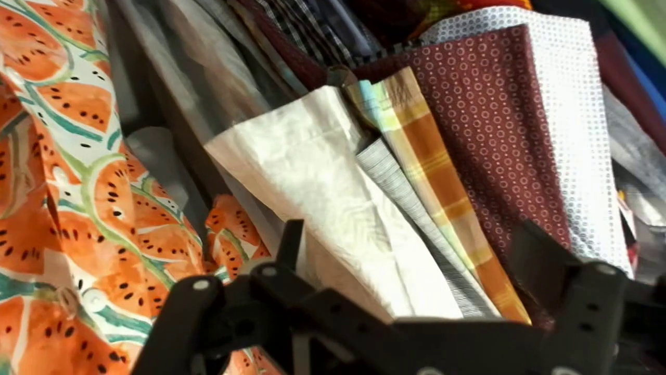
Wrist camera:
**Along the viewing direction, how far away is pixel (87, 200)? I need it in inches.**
11.2 in

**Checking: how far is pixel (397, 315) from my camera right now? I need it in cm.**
28.2 cm

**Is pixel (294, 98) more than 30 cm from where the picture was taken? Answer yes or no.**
yes

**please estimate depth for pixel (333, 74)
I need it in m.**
0.333 m

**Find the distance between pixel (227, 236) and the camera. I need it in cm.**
51.5 cm

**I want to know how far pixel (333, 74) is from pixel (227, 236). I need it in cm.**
28.5 cm

